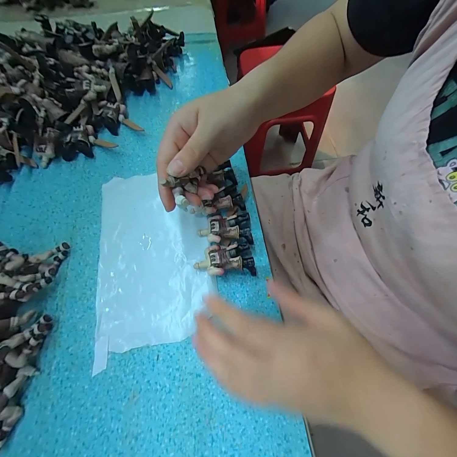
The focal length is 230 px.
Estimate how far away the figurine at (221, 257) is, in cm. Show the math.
Opposite edges: (193, 265), (255, 265)
Physical size ≈ 6.3 cm
Size in pixels = 255 - 193 = 62 px
Depth = focal length × physical size / size in pixels = 230 × 6.3 / 62 = 23.4 cm
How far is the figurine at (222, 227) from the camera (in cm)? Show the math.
Opposite edges: (198, 234), (250, 227)
Physical size ≈ 5.8 cm
Size in pixels = √((250 - 198)² + (234 - 227)²) = 52 px
Depth = focal length × physical size / size in pixels = 230 × 5.8 / 52 = 25.7 cm
